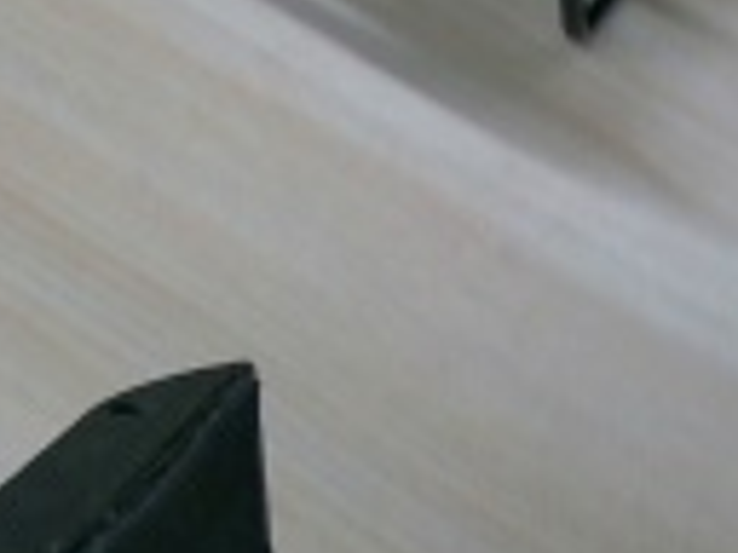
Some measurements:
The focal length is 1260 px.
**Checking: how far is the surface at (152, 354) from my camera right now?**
Somewhere near 21.9 centimeters.

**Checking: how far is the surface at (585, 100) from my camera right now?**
Somewhere near 22.1 centimeters.

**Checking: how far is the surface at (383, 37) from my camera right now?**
Somewhere near 23.4 centimeters.

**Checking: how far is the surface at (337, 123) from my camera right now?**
Somewhere near 22.9 centimeters.

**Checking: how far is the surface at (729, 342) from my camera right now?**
Somewhere near 19.9 centimeters.

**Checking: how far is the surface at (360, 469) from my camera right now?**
Somewhere near 20.4 centimeters.

